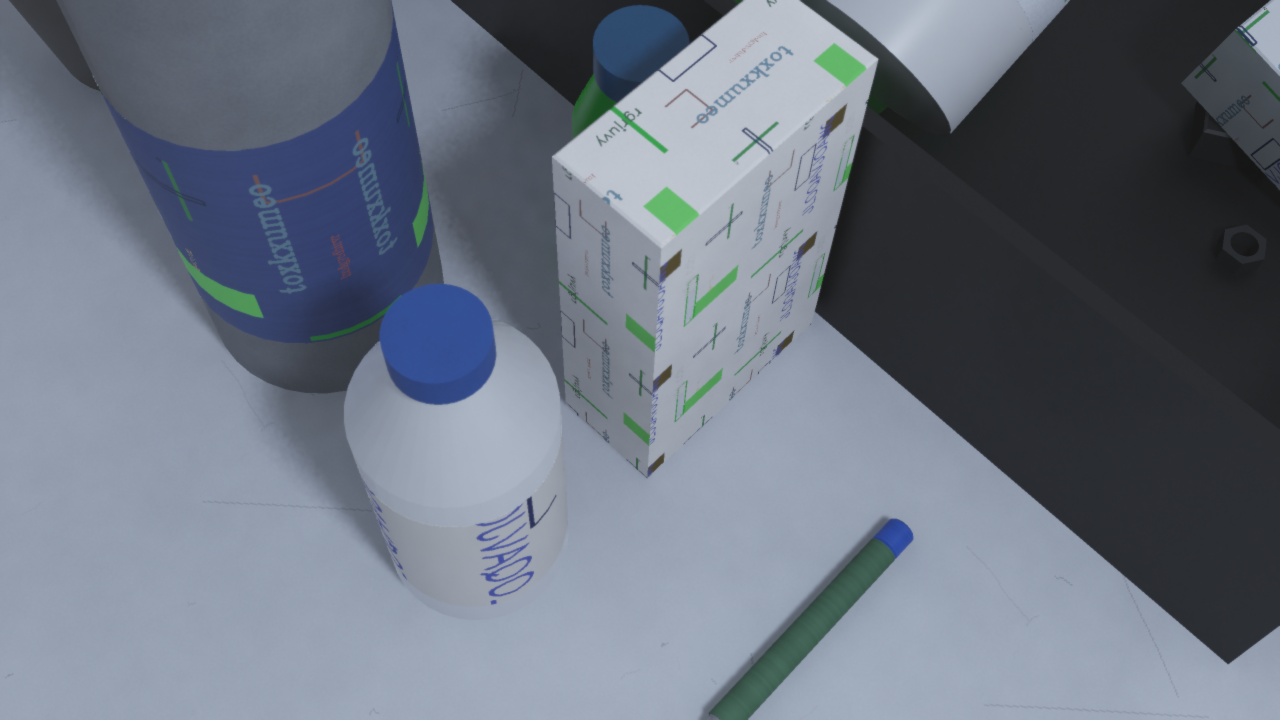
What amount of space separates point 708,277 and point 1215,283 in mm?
244

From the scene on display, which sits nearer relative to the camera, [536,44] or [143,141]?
[143,141]

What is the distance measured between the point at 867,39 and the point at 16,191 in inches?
13.40

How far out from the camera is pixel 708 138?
1.370ft

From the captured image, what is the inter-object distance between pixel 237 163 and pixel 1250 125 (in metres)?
0.377

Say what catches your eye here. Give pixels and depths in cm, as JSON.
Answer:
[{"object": "bottle", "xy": [461, 454], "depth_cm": 41.7}]

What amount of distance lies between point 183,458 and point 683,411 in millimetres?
182

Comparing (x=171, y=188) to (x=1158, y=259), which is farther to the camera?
(x=1158, y=259)

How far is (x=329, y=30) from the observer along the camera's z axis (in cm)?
39.8

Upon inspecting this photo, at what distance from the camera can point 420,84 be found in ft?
2.043

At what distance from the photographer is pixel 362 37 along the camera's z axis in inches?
16.32

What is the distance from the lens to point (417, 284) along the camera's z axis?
1.756 feet

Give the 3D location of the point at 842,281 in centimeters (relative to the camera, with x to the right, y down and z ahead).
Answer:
(7.3, -2.8, 54.6)

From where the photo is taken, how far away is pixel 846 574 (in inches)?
20.43

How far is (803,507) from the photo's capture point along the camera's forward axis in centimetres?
54.1

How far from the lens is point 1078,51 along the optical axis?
633mm

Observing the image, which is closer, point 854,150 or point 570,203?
point 570,203

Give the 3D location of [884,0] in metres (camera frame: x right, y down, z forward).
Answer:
(0.076, -0.112, 0.471)
